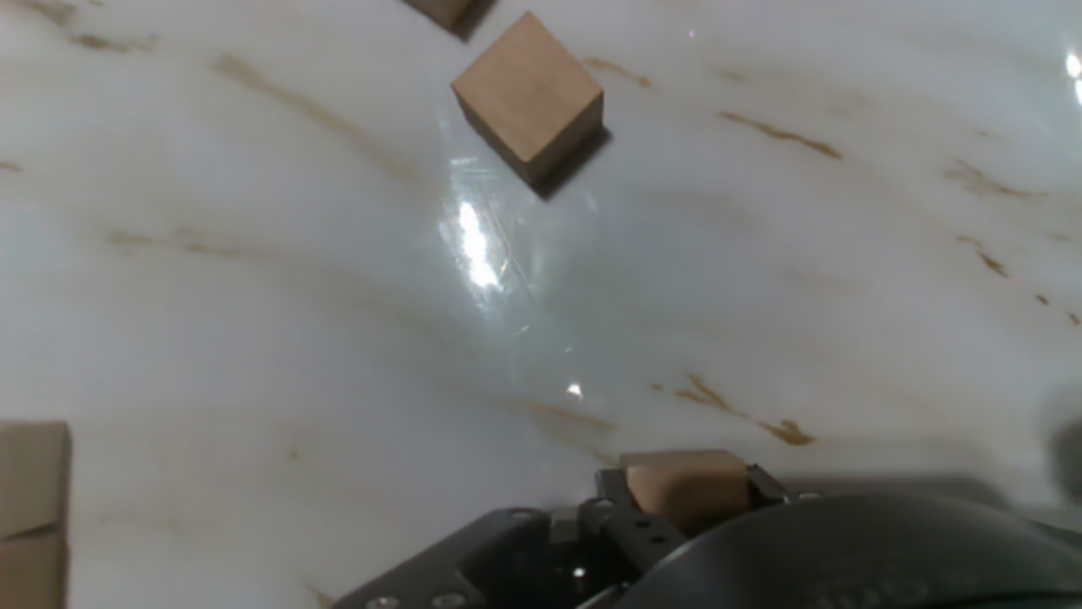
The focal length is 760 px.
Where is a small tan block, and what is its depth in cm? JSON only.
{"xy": [531, 95], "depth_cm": 20.3}
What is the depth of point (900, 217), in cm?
22.6
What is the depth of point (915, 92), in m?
0.228
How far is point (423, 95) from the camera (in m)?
0.234
